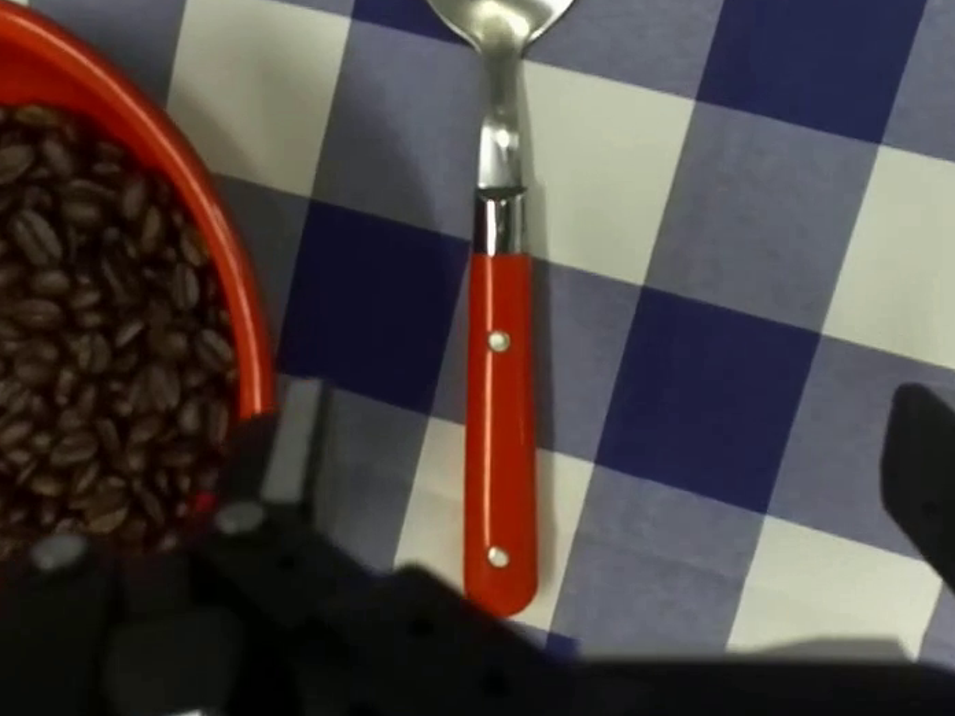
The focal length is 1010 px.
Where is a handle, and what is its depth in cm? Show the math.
Pixel: (498, 417)
Endpoints: (467, 435), (534, 435)
Apparent size = 534 - 467 = 67 px
Physical size ≈ 1.5 cm
Distance from the camera = focal length · physical size / apparent size = 1010 · 1.5 / 67 = 22.6 cm
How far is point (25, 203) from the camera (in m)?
0.228
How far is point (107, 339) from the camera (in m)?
0.232
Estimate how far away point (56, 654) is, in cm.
9.1
